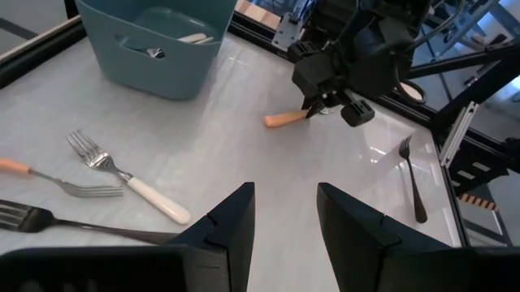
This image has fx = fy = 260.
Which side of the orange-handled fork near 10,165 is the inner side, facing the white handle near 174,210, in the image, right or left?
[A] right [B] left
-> [A]
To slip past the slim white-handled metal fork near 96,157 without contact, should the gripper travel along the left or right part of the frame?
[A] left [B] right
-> [B]
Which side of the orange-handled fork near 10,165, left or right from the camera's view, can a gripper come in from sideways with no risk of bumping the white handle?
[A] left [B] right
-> [A]
